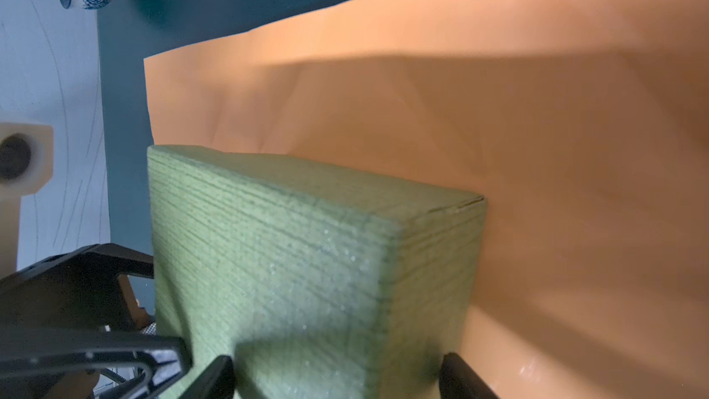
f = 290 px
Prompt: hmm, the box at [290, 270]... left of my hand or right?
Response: left

